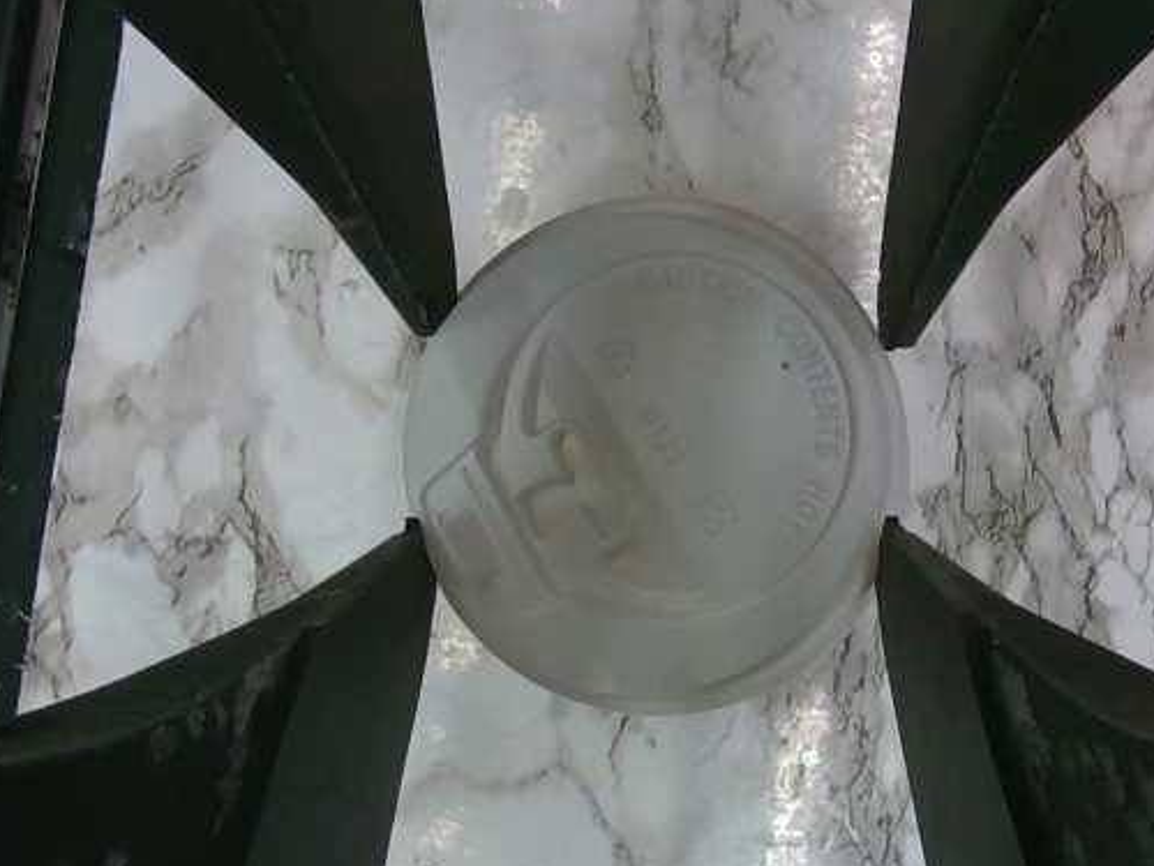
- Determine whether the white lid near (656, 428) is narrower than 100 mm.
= yes
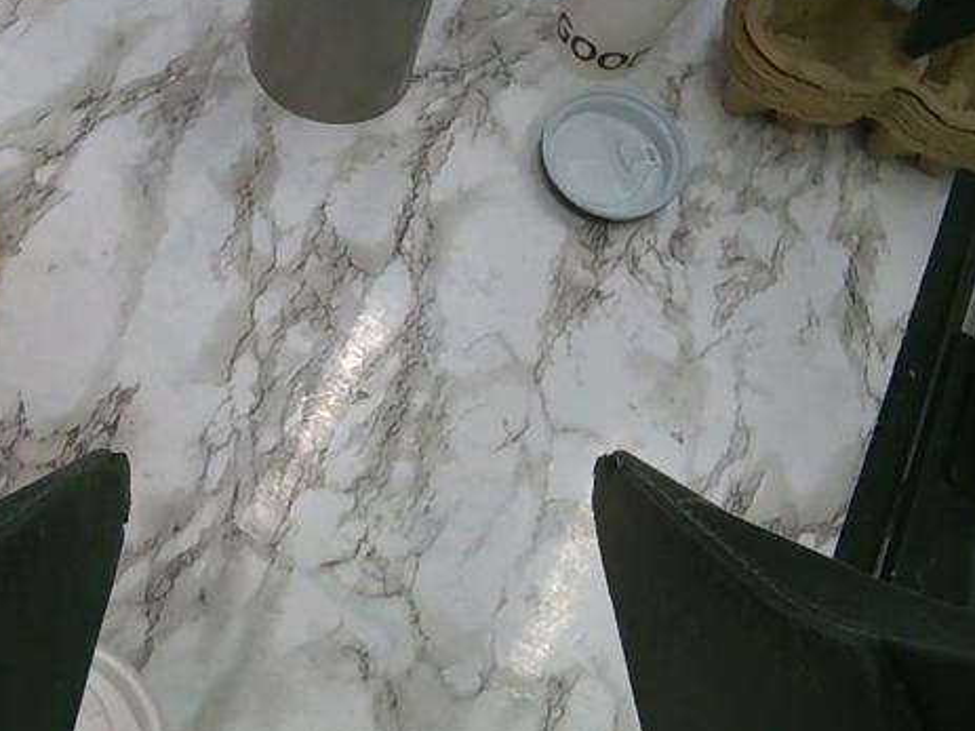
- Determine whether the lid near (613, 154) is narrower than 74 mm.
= no
